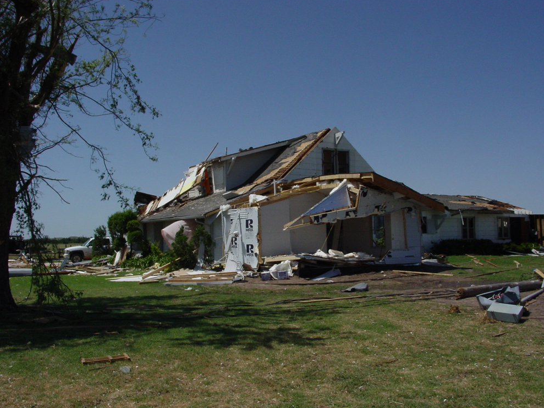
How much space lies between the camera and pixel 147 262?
2285 centimetres

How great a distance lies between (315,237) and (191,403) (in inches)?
574

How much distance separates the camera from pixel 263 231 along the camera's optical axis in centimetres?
1707

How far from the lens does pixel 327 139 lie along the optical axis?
74.1 ft

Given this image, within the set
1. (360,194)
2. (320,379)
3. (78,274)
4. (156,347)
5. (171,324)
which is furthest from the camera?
(78,274)

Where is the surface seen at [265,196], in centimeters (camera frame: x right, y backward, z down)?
(-24, -1795, -32)

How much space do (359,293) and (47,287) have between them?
7.26 meters

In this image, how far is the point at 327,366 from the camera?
18.8 feet

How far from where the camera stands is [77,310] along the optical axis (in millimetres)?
9594

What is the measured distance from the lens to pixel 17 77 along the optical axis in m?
9.61

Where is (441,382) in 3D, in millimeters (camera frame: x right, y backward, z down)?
(1922, -5066, 2024)

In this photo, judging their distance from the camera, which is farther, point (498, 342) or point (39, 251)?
point (39, 251)

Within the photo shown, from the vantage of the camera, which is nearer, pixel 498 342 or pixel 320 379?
pixel 320 379

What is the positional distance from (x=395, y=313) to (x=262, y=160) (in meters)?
16.7

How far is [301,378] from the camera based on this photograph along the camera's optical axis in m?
5.31

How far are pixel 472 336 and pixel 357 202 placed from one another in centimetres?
959

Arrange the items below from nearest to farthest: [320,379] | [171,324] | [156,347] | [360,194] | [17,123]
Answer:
[320,379] → [156,347] → [171,324] → [17,123] → [360,194]

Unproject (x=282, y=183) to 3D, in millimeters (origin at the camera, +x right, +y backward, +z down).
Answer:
(449, -19216, -885)

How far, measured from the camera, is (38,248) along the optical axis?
8.57 metres

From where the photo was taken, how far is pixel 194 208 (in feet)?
73.3

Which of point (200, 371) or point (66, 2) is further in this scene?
point (66, 2)

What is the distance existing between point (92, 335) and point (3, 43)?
626 centimetres

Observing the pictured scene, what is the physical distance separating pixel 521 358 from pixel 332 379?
2604mm
